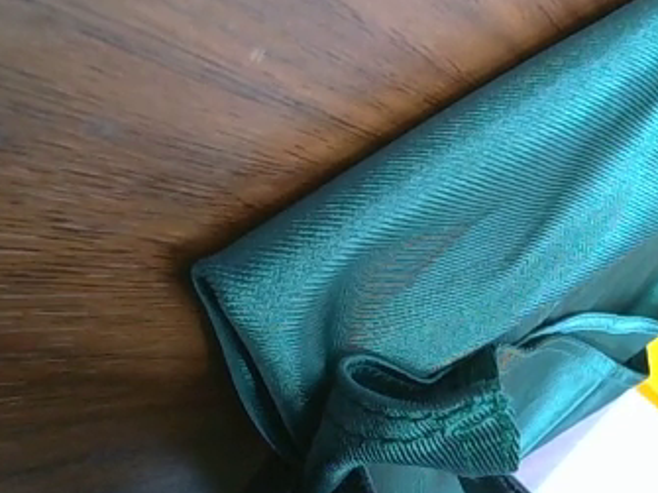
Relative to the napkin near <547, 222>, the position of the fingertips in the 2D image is lower.
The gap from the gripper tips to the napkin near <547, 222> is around 6 cm.
